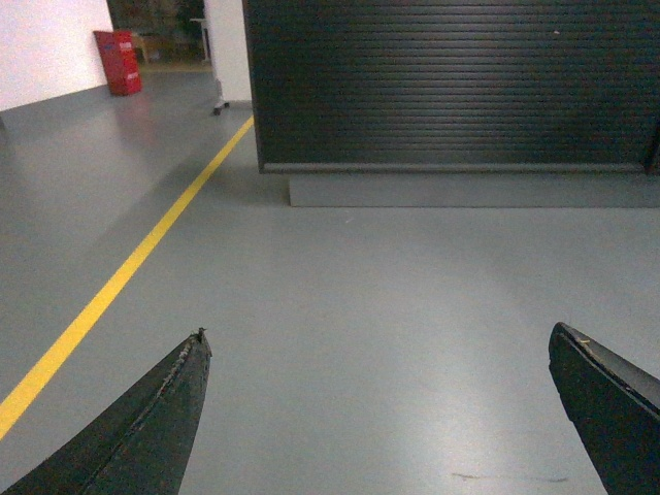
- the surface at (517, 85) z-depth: 1.30 meters
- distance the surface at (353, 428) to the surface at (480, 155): 1.05 meters
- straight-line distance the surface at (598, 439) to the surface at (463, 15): 1.42 meters
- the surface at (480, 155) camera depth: 1.42 meters
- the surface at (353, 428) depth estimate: 0.74 meters
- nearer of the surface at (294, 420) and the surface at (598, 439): The surface at (598, 439)
